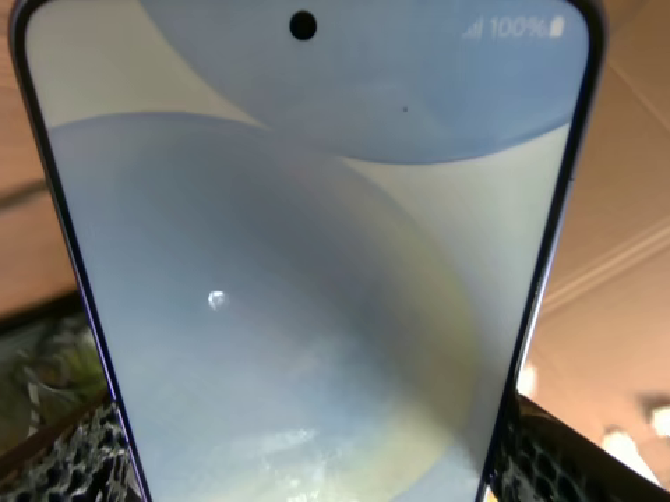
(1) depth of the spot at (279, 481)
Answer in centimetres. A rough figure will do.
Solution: That's 9 cm.
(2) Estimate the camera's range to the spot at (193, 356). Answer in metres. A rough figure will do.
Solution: About 0.08 m.
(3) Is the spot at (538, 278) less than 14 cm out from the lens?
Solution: Yes.
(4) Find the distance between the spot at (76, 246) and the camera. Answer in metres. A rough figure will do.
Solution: Approximately 0.07 m.
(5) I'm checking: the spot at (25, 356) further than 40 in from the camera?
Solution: No.
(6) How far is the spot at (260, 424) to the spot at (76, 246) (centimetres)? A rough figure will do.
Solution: Around 4 cm.
